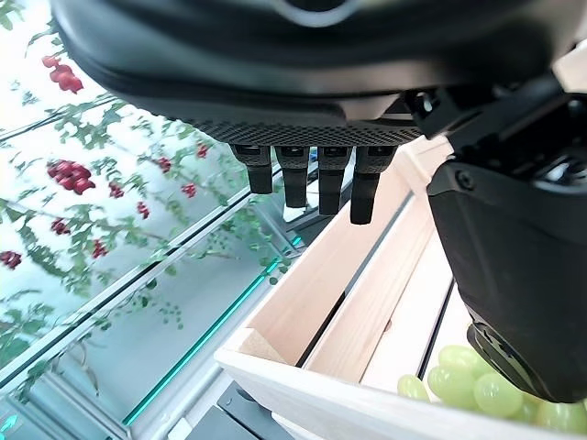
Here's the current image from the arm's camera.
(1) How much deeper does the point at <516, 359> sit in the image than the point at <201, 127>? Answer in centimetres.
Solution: by 2.2 centimetres
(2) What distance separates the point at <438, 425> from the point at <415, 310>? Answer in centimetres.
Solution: Roughly 23.5 centimetres.
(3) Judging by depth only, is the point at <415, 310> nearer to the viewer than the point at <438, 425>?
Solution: no
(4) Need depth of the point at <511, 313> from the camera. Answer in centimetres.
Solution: Approximately 8.4 centimetres.
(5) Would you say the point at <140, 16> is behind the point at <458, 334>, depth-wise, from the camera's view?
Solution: no
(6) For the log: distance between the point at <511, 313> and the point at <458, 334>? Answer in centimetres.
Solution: 18.8 centimetres or so.
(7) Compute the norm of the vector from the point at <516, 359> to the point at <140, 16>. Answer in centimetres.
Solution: roughly 13.6 centimetres
